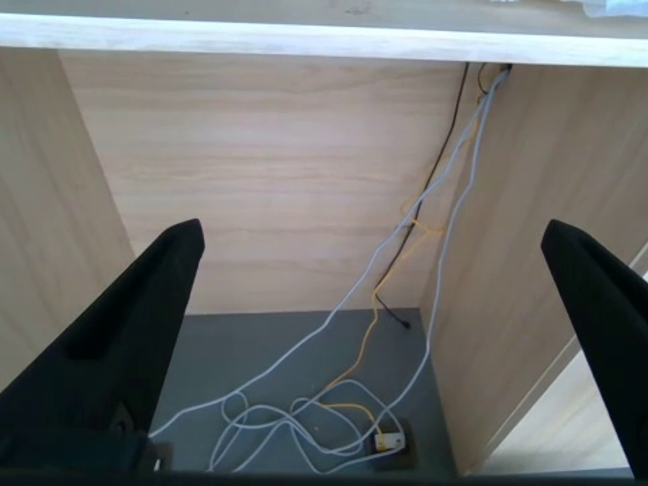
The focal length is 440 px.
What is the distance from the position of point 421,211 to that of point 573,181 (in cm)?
45.4

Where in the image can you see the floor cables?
(332, 405)

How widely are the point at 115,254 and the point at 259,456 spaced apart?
22.13 inches

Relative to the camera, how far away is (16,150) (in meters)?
0.667

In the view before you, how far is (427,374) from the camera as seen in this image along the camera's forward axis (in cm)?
117.5

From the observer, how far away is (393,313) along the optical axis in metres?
1.286

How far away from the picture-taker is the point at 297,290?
4.045 ft

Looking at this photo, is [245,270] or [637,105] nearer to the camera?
[637,105]

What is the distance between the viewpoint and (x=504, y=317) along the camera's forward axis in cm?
79.4

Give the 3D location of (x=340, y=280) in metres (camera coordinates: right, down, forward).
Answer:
(0.048, 0.102, 1.212)

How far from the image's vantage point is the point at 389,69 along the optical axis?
2.712ft

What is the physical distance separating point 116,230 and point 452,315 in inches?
30.37

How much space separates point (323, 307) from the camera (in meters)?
1.287

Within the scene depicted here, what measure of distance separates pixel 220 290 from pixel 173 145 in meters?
0.448

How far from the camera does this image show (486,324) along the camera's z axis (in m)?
0.864

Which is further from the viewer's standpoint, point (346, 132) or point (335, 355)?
point (335, 355)

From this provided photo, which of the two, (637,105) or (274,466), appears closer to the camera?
(637,105)

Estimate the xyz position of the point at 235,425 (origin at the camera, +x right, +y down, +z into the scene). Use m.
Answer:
(-0.210, 0.442, 1.092)
